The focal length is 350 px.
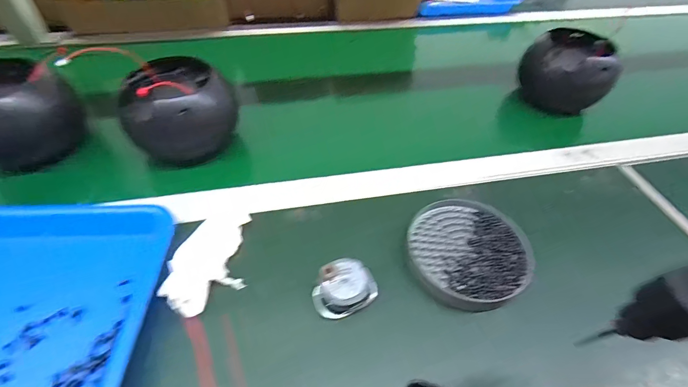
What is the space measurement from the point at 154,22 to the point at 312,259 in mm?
608

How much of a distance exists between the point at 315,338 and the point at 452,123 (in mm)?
523

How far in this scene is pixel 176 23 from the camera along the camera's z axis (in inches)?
27.34

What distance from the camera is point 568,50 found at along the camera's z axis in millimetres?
474

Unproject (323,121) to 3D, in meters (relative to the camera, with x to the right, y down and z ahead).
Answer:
(-0.052, -0.188, 0.896)

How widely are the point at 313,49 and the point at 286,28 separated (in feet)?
0.360

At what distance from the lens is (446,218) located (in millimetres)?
362

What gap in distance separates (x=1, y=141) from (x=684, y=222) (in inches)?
29.50

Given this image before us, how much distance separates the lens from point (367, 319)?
0.368m

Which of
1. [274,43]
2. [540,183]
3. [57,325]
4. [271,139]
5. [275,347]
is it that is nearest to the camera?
[57,325]

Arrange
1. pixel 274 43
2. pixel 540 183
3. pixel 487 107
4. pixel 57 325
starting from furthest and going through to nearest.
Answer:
pixel 274 43
pixel 487 107
pixel 540 183
pixel 57 325

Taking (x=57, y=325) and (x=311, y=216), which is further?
(x=311, y=216)

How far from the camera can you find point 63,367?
0.858 ft

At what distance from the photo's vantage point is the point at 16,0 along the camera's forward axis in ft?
1.754

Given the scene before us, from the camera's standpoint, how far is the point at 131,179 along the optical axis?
430 millimetres

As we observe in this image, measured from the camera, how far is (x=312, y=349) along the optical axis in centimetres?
35.6

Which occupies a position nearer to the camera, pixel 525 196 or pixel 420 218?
pixel 420 218

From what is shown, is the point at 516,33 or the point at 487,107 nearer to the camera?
the point at 487,107

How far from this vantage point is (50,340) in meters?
0.273

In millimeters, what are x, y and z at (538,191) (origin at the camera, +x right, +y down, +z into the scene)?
(289, -3, 513)

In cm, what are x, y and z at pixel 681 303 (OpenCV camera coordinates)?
(16.0, 5.2, 16.4)

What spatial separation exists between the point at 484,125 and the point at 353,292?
47.4cm

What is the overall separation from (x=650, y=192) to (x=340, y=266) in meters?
0.401
